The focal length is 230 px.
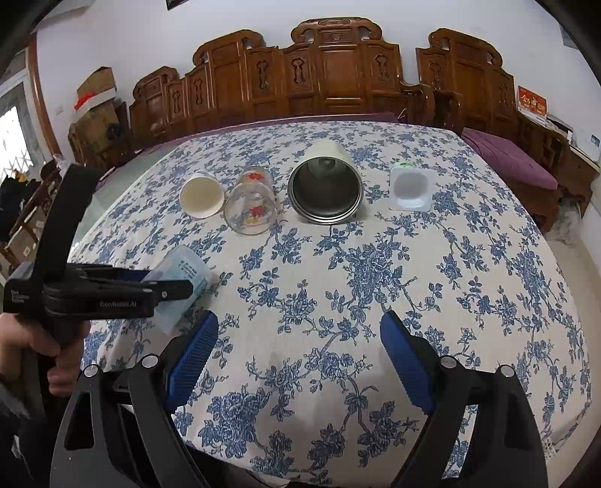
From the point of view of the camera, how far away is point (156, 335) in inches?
8.23

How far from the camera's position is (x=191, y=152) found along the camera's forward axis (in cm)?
63.1

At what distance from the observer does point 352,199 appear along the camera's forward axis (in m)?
0.286

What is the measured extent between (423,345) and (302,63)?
147.2 cm

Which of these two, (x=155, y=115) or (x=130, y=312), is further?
(x=155, y=115)

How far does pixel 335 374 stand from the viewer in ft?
0.552

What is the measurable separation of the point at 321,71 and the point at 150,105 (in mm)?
1376

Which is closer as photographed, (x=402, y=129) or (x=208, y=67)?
(x=402, y=129)

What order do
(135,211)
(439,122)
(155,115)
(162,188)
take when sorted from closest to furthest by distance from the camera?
(135,211) < (162,188) < (439,122) < (155,115)

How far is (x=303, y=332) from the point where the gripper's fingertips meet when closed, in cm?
7.8

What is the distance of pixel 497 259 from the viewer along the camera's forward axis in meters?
0.214

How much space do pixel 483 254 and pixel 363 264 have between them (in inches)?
6.54

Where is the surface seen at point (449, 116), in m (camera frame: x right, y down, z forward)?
(0.570, -0.520, 0.625)

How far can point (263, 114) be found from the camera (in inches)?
48.73

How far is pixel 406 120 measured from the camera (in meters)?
0.872

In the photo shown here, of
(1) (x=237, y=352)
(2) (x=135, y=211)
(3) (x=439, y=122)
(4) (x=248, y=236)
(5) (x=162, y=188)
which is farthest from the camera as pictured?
(3) (x=439, y=122)

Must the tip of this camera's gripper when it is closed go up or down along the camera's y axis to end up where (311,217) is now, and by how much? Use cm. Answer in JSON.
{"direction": "up", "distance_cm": 8.2}

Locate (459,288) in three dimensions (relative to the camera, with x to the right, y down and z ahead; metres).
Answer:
(0.169, 0.037, 0.201)

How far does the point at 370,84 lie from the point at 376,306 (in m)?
1.315

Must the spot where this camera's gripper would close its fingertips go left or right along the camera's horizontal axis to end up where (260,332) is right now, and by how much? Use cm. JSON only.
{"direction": "left", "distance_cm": 3.7}

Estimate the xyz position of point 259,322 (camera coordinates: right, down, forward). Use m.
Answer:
(-0.038, 0.066, 0.211)

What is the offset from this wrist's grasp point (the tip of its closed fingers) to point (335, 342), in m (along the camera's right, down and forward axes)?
(0.030, 0.041, 0.059)

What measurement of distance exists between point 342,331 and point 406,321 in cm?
6.1

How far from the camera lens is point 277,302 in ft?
0.740

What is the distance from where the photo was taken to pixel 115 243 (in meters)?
0.349

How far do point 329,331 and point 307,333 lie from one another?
0.063 ft
